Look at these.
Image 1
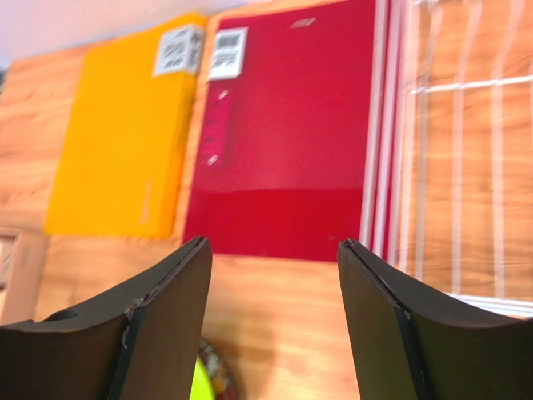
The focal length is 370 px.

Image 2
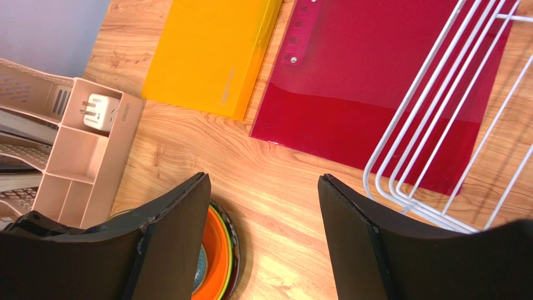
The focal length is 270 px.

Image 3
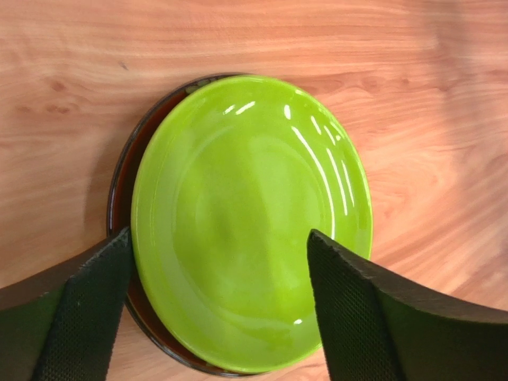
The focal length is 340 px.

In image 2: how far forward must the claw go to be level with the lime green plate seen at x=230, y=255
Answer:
0.024 m.
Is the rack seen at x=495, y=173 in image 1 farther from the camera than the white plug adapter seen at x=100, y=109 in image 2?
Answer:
No.
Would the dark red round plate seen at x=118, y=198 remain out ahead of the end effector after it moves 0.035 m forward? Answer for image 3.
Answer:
No.
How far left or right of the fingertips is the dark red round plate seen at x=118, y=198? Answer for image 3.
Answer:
Left by 0.045 m.
